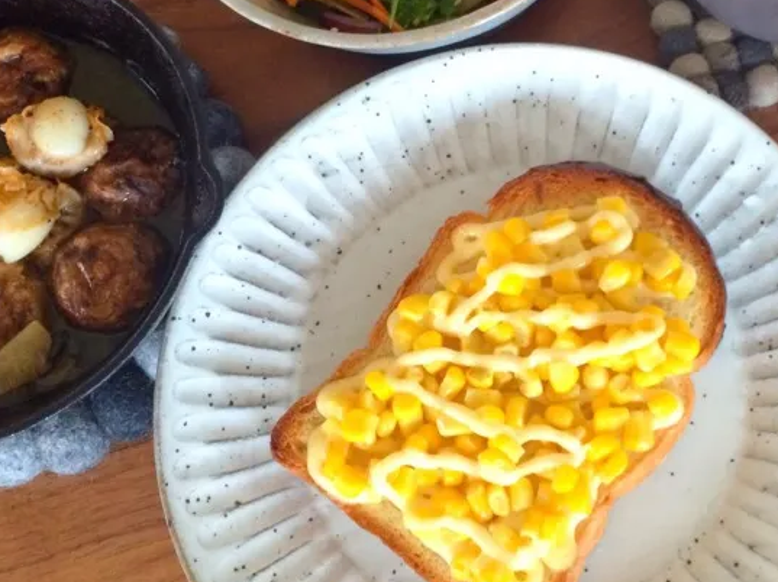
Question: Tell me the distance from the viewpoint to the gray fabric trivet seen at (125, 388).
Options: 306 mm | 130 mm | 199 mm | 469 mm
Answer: 469 mm

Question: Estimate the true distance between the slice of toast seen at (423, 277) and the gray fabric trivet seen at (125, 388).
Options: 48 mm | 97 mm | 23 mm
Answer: 97 mm

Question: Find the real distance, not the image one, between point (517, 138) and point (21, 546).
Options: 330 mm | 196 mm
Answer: 196 mm

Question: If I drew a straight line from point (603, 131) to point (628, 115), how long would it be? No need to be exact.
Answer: 11 mm

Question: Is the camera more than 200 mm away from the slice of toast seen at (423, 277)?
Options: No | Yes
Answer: Yes

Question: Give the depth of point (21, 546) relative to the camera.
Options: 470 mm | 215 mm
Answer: 470 mm

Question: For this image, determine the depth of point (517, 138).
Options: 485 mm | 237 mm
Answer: 485 mm

